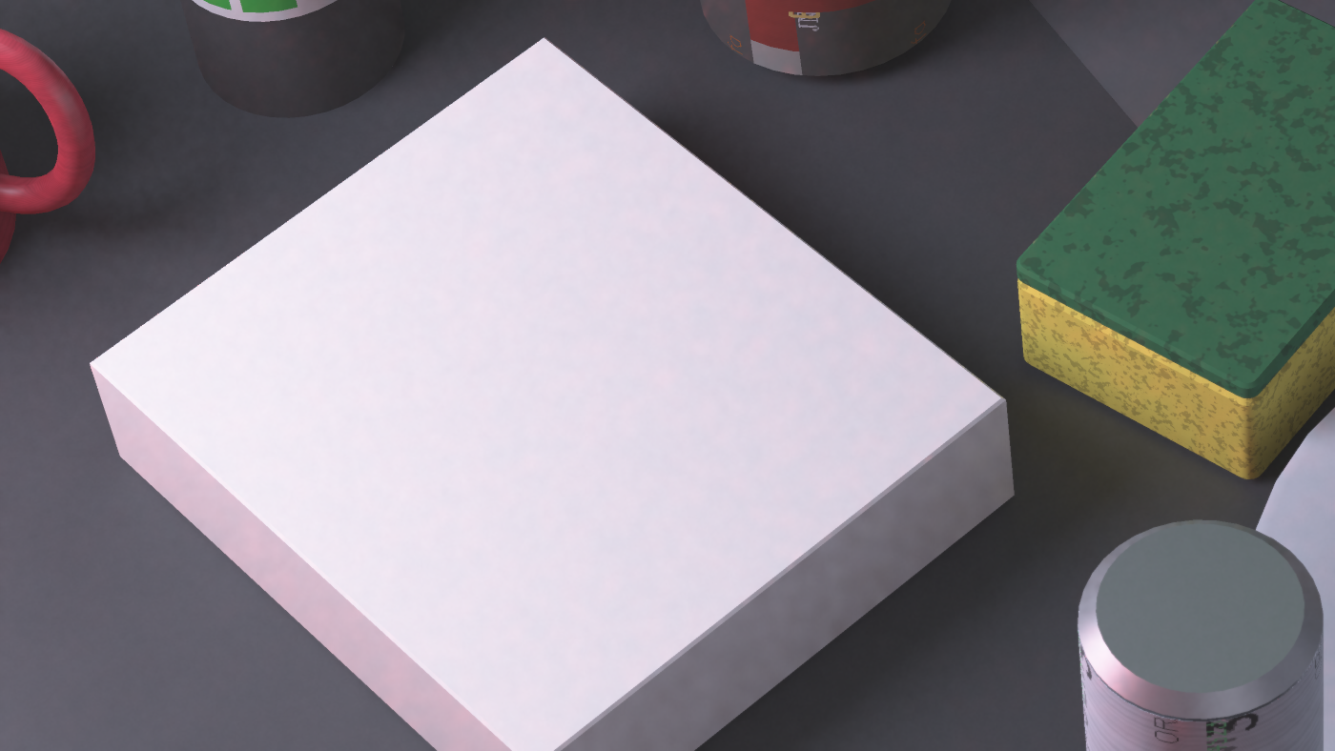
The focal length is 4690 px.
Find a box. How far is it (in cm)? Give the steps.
Pixel: (556, 427)
Endpoints: (338, 659), (759, 205)
Apparent size = √((759 - 338)² + (659 - 205)²) = 619 px
Actual size ≈ 16.1 cm
Depth = focal length × actual size / apparent size = 4690 × 16.1 / 619 = 122.0 cm
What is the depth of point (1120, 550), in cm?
102.9
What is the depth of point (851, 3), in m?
1.275
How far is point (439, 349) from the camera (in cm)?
120.5
